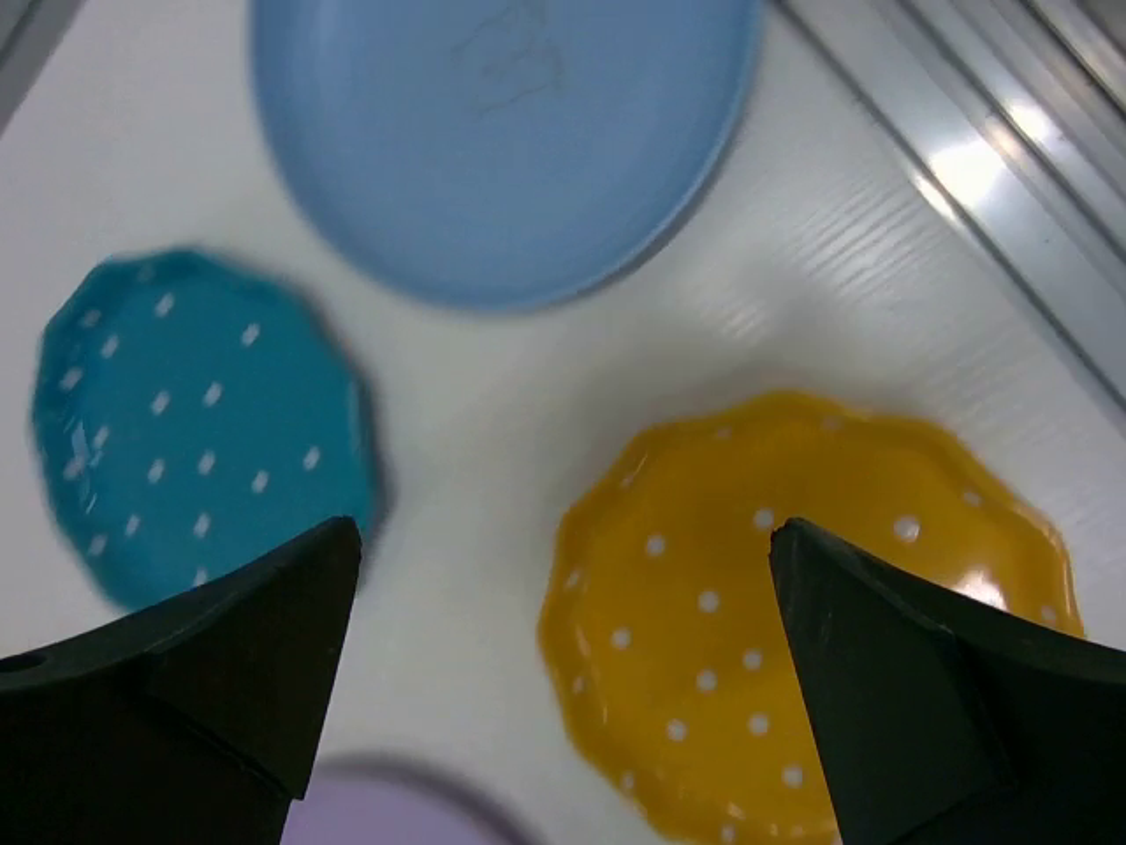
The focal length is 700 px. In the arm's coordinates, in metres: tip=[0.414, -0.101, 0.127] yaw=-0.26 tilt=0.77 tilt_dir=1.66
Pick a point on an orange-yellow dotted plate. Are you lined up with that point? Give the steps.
Orange-yellow dotted plate: pixel (662, 638)
Where the gripper would land, going straight down: (669, 444)
Offset right in the picture ≈ -0.004 m
Offset up in the picture ≈ -0.084 m
Picture right, in the arm's axes = (cos(yaw), sin(yaw)) = (cos(-0.26), sin(-0.26)) = (0.966, -0.257)
Picture up, in the arm's axes = (-sin(yaw), cos(yaw)) = (0.257, 0.966)
Move = offset right × picture right + offset up × picture up = -0.004 × (0.966, -0.257) + (-0.084) × (0.257, 0.966) = (-0.025, -0.080) m
Goal = tip + move = (0.414, -0.101) + (-0.025, -0.080) = (0.389, -0.181) m
Length of the move = √((-0.025)² + (-0.080)²) = 0.084 m
Lined up (within 0.02 m)? 0.084 ≥ 0.02, so no
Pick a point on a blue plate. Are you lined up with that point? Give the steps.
Blue plate: pixel (495, 154)
Where the gripper would land, going straight down: (669, 444)
Offset right in the picture ≈ -0.075 m
Offset up in the picture ≈ 0.114 m
Picture right, in the arm's axes = (cos(yaw), sin(yaw)) = (cos(-0.26), sin(-0.26)) = (0.966, -0.257)
Picture up, in the arm's axes = (-sin(yaw), cos(yaw)) = (0.257, 0.966)
Move = offset right × picture right + offset up × picture up = -0.075 × (0.966, -0.257) + 0.114 × (0.257, 0.966) = (-0.043, 0.129) m
Goal = tip + move = (0.414, -0.101) + (-0.043, 0.129) = (0.371, 0.028) m
Length of the move = √((-0.043)² + 0.129²) = 0.136 m
Lined up (within 0.02 m)? 0.136 ≥ 0.02, so no
